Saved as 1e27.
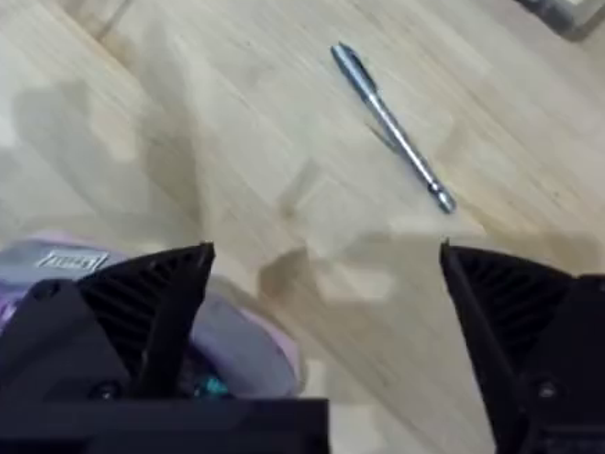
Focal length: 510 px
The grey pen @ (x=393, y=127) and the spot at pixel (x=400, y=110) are 16 mm apart.
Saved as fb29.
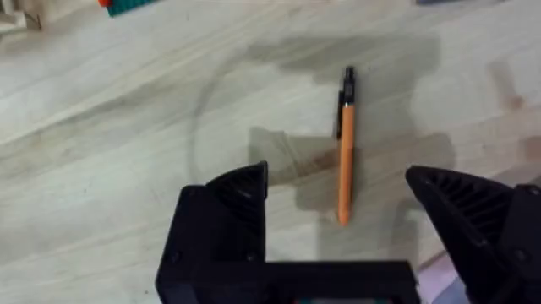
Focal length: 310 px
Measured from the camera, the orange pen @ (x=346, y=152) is 288 mm away.
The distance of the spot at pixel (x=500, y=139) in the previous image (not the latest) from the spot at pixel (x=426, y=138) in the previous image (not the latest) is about 51 mm.
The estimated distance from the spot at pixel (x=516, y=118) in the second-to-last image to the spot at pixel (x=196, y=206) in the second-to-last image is 238 mm.
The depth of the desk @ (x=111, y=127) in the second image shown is 331 mm.
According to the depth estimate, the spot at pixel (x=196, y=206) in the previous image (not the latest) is 375 mm from the camera.
